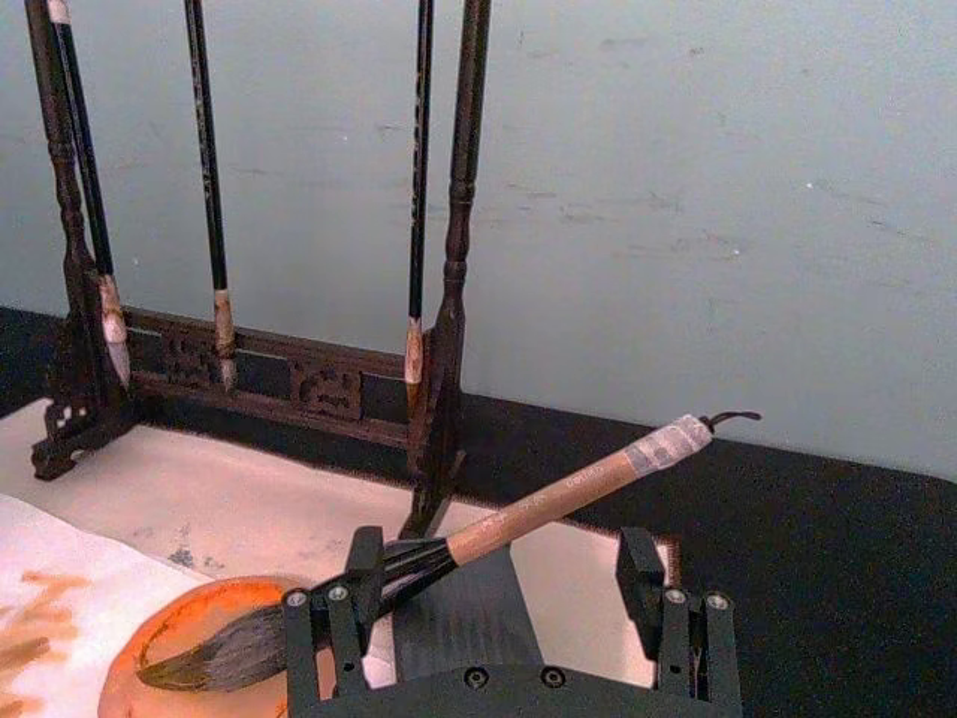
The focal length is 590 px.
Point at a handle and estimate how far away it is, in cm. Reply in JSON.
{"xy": [679, 440], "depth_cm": 23.2}
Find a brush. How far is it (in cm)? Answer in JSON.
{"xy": [244, 651], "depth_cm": 25.0}
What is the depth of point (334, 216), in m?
0.512
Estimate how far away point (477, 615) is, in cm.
25.4
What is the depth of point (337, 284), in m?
0.538
